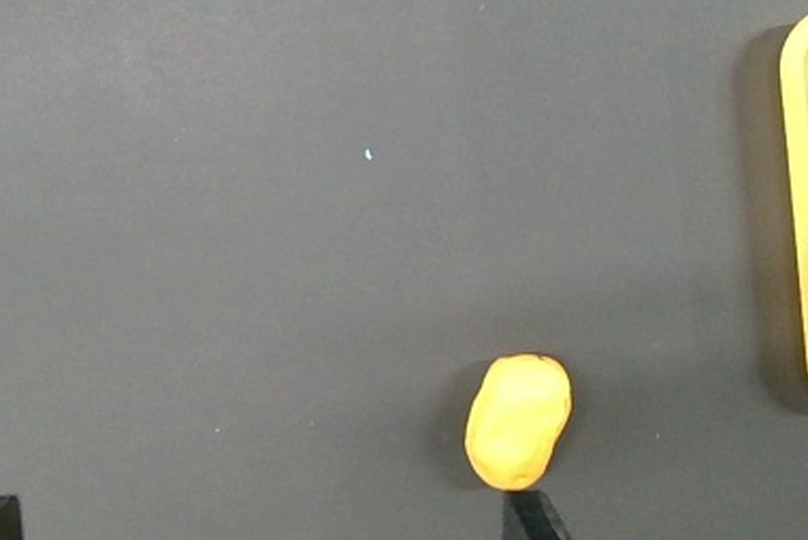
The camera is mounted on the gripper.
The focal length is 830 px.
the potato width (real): 5.9 centimetres.
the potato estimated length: 9.1 centimetres.
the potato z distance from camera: 53.3 centimetres.
